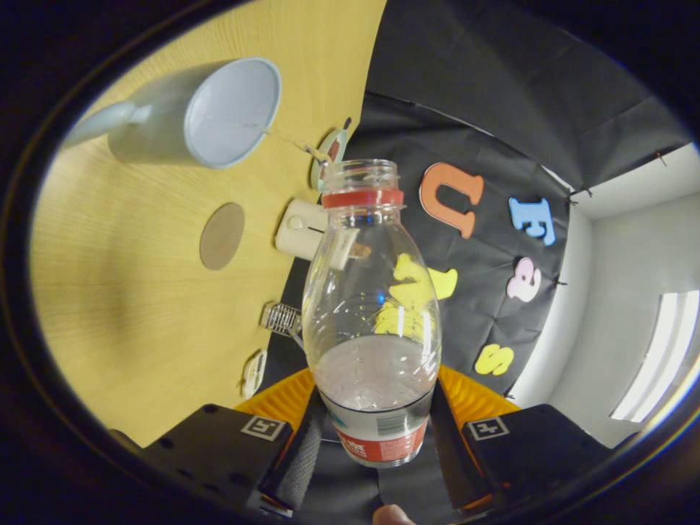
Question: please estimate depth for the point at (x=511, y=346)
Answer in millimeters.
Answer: 1031 mm.

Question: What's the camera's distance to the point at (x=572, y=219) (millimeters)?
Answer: 1208 mm.

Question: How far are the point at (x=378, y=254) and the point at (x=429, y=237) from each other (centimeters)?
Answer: 87.9 cm.

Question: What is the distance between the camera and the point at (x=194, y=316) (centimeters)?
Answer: 27.2 cm.

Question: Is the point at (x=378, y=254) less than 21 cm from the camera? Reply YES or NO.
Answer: YES.

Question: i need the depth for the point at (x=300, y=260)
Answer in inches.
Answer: 32.2 in.

